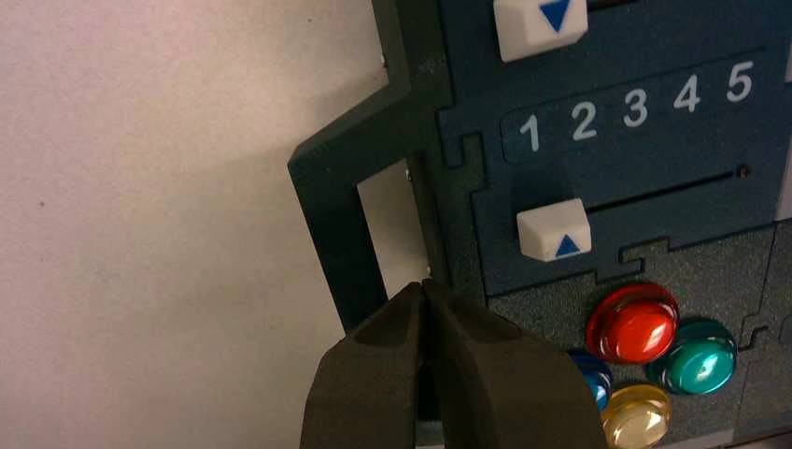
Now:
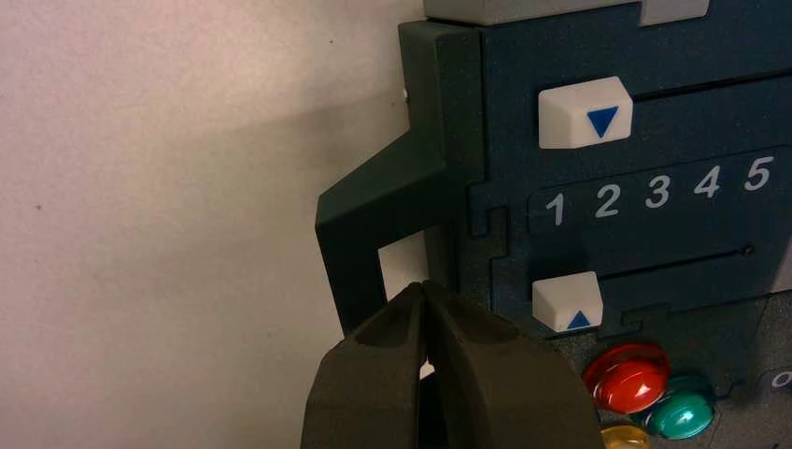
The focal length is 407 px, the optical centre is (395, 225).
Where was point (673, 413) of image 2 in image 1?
[691, 366]
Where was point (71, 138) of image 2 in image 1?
[70, 132]
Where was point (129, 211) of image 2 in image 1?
[127, 203]
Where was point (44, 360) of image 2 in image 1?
[52, 364]
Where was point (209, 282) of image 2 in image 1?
[208, 273]
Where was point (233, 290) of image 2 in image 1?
[232, 281]
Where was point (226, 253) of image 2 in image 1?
[223, 241]
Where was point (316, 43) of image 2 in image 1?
[294, 22]
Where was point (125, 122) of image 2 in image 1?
[120, 112]
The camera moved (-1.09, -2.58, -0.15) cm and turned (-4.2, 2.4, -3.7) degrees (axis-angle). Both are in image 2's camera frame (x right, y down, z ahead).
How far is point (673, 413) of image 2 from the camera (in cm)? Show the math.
Match in image 1: (691, 366)
Lens distortion: small
Corrected for the turn = (691, 366) rotated by (4.2, -2.4, 3.7) degrees = (651, 347)
Parallax in y = 347 - 413 = -66 px
Pixels from centre = 347 - 225 = 122 px
Depth = (focal length · move down - pixels from centre · move ahead) / parallax = (407 · (-2.58) - 122 · (-0.15)) / (-66) = (-1050.06 - (-18.3)) / (-66) = -1031.76 / (-66) = 15.6 cm
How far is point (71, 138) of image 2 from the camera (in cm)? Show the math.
Match in image 1: (70, 132)
Lens distortion: small
Corrected for the turn = (70, 132) rotated by (4.2, -2.4, 3.7) degrees = (42, 73)
Parallax in y = 73 - 138 = -65 px
Pixels from centre = 73 - 225 = -152 px
Depth = (focal length · move down - pixels from centre · move ahead) / parallax = (407 · (-2.58) - (-152) · (-0.15)) / (-65) = (-1050.06 - 22.8) / (-65) = -1072.86 / (-65) = 16.5 cm
